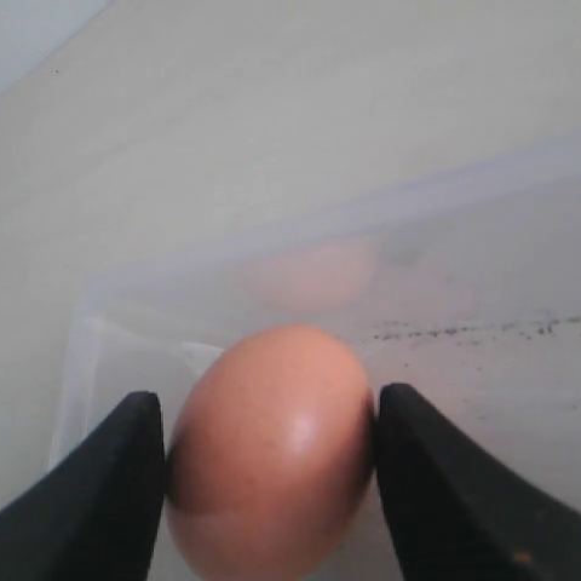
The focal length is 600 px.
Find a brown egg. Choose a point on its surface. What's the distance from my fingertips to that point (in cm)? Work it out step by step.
Where the fingertips would meet: pixel (268, 434), depth ≈ 12.0 cm
Brown egg: pixel (271, 456), depth ≈ 10.6 cm
Ahead = object depth - fingertip depth = 10.6 - 12.0 = -1.4 cm
Right of the fingertips ≈ 0.0 cm
Down from the fingertips ≈ 0.0 cm
Straight-line distance = sqrt(ahead^2 + right^2 + down^2) = sqrt((-1.4)^2 + 0.0^2 + 0.0^2) = 1.4 cm
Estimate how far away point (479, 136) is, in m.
0.16
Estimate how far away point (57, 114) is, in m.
0.36
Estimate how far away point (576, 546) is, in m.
0.07
